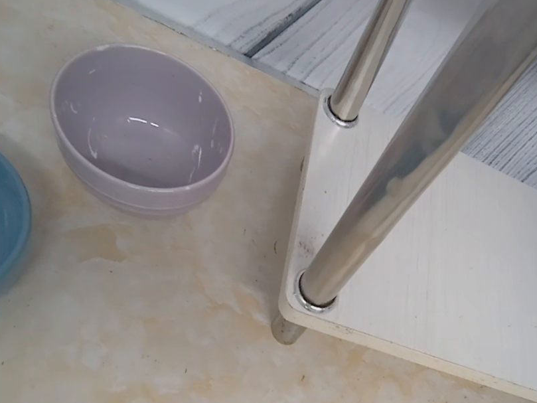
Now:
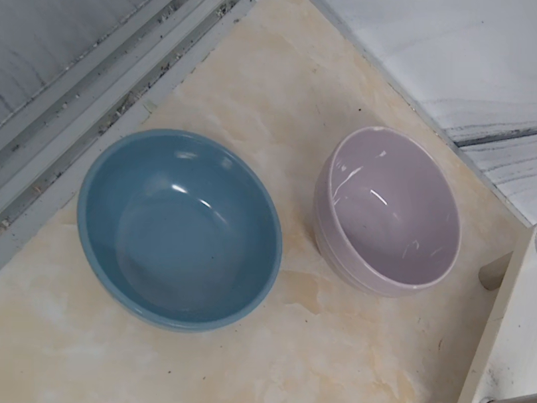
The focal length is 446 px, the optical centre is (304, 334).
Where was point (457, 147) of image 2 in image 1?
[247, 57]
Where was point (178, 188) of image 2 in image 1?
out of view
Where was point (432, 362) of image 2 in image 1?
[271, 266]
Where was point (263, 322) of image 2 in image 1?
[62, 287]
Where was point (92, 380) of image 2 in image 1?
out of view
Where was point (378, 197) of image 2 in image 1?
[150, 123]
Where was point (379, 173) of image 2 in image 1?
[136, 97]
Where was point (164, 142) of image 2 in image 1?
out of view
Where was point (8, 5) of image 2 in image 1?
out of view
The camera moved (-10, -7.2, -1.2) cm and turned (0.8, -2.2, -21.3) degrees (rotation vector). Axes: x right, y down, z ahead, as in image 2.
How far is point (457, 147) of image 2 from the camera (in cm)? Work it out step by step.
Match in image 1: (247, 57)
Lens distortion: small, but non-square pixels can throw off triangulation
Depth: about 46.6 cm
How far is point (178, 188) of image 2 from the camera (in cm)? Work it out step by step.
Match in image 1: out of view, so can't triangulate
Depth: about 29.1 cm
